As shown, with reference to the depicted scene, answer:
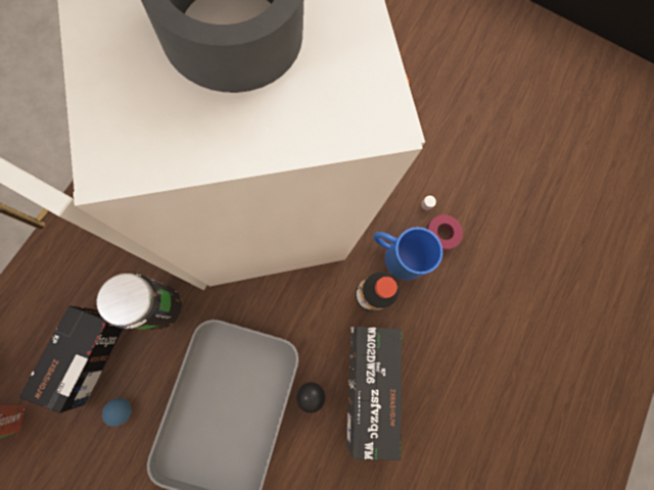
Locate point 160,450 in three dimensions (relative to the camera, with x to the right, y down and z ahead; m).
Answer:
(-0.258, 0.320, 0.615)

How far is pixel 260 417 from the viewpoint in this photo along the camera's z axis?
63.8 cm

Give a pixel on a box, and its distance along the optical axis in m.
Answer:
(72,360), 0.571 m

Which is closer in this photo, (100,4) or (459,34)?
(100,4)

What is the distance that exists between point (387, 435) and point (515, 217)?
18.25 inches

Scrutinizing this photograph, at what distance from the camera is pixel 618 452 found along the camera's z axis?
0.68 metres

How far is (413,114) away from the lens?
0.29 m

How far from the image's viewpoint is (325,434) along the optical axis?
64.3cm

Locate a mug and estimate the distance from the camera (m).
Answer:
[412,252], 0.720 m

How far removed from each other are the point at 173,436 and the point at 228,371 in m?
0.13

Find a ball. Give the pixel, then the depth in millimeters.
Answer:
[117, 411], 590 millimeters

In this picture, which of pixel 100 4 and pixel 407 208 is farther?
pixel 407 208

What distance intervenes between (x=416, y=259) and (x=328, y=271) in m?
0.16

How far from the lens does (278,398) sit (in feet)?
2.12

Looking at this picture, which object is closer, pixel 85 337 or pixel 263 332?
pixel 85 337

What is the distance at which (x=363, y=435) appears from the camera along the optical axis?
0.58m

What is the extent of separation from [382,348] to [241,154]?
43.2 cm

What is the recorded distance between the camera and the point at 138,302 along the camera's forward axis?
522 mm

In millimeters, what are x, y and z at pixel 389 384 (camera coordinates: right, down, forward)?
(96, 213, 604)

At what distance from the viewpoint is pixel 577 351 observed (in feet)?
2.33
